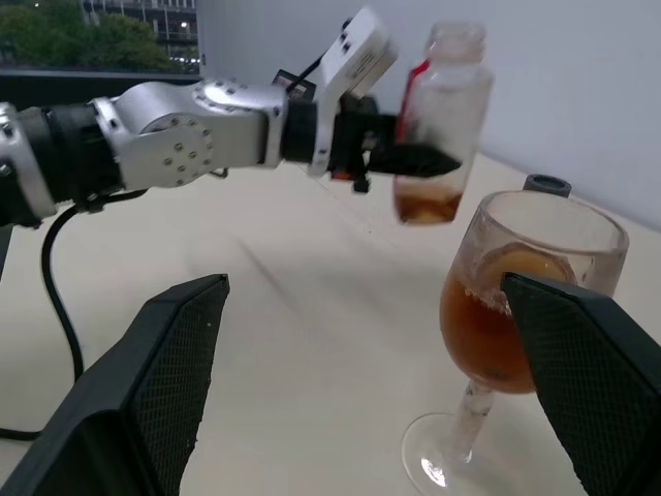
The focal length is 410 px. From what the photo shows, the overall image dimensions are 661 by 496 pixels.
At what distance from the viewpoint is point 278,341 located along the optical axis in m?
0.337

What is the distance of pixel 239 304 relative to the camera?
0.374 m

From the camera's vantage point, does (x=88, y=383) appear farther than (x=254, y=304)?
No

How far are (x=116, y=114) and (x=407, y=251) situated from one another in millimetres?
330

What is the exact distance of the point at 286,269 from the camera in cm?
42.9

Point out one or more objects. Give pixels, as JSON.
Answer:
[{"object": "bottle", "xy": [439, 125]}]

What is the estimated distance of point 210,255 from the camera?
437mm

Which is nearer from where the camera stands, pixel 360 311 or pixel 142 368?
pixel 142 368

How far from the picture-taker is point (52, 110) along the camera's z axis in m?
0.254

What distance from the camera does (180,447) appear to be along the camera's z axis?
7.1cm

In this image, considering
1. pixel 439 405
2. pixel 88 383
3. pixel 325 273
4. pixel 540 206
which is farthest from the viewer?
pixel 325 273

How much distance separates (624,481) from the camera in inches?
2.56

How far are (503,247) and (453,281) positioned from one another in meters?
0.038

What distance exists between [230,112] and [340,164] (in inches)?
3.73

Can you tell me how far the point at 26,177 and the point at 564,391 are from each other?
11.32 inches

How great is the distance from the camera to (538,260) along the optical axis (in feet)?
0.573

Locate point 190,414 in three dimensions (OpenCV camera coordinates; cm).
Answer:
(-2.5, 3.1, 7.6)

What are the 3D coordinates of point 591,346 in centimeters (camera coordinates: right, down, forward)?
(4.7, 1.7, 7.1)
